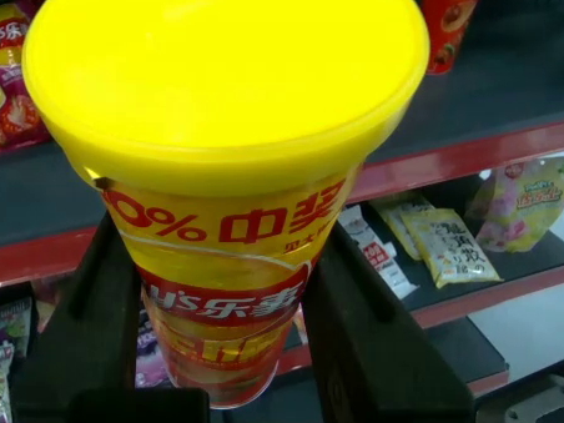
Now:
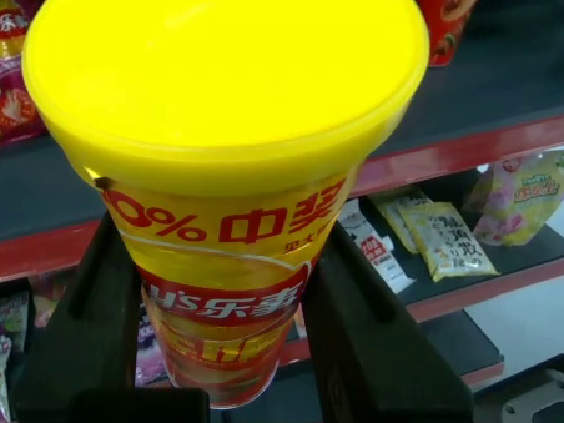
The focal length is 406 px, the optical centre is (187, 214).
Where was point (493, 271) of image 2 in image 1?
[496, 277]
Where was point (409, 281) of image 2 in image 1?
[413, 287]
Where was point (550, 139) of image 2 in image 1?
[552, 144]
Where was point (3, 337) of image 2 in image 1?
[5, 342]
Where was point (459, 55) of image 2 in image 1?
[459, 63]
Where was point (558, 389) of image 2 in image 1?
[561, 395]
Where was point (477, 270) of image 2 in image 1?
[480, 276]
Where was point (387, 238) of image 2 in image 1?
[389, 245]
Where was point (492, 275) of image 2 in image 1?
[495, 281]
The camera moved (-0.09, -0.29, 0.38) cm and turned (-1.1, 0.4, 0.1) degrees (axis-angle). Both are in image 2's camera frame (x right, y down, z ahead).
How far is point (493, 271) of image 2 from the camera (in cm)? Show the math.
Match in image 1: (496, 277)
Lens distortion: small
Without the rotation = (496, 277) rotated by (1.1, -0.4, -0.1) degrees = (491, 268)
Parallax in y = 268 - 271 = -3 px, too small to triangulate
Depth by eye: about 81.8 cm
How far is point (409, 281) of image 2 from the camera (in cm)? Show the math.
Match in image 1: (413, 287)
Lens distortion: small
Without the rotation = (413, 287) rotated by (1.1, -0.4, -0.1) degrees = (409, 278)
Parallax in y = 278 - 281 = -3 px, too small to triangulate
Depth by eye: about 80.9 cm
